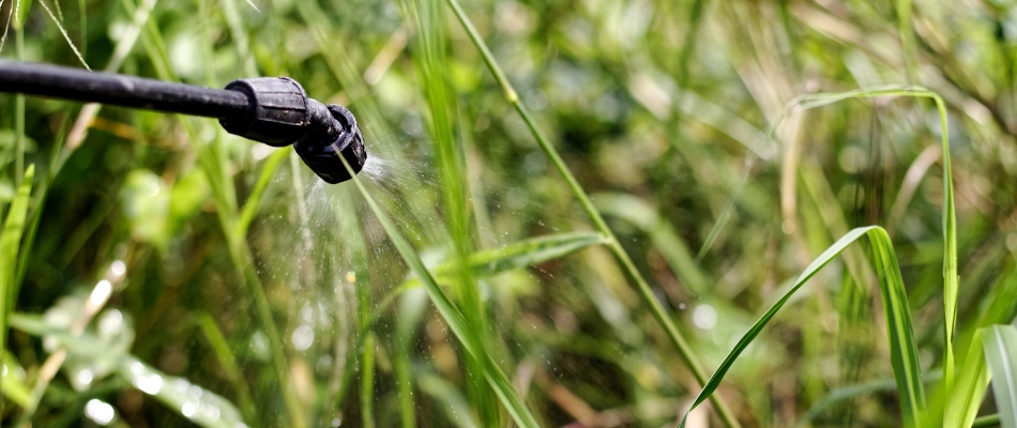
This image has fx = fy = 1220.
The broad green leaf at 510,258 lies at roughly 617 millimeters from the camera.
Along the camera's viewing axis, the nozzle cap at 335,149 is 468 millimeters out.
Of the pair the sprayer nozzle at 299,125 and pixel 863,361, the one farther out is pixel 863,361.
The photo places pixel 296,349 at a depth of 818 millimeters.
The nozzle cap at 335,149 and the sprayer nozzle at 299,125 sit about 31 millimeters from each other.
